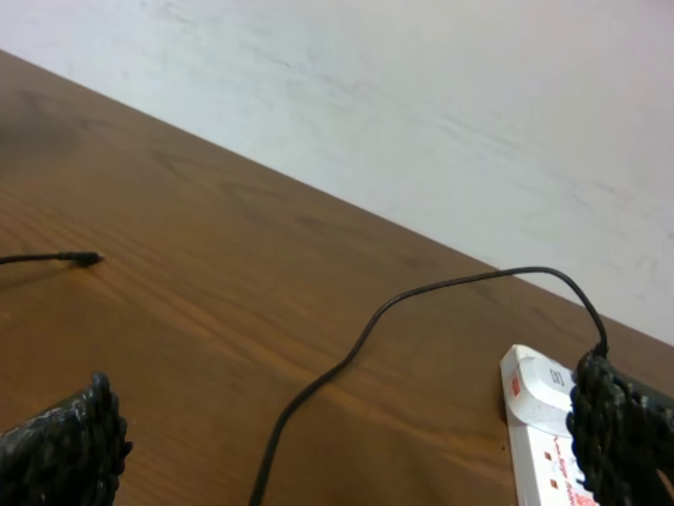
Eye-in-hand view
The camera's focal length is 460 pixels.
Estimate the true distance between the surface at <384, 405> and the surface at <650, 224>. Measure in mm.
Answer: 429
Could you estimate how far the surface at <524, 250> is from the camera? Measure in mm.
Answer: 599
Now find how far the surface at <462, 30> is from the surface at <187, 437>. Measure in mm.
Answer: 489
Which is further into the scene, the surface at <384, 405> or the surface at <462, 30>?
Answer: surface at <462, 30>
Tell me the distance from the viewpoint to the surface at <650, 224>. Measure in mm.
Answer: 546
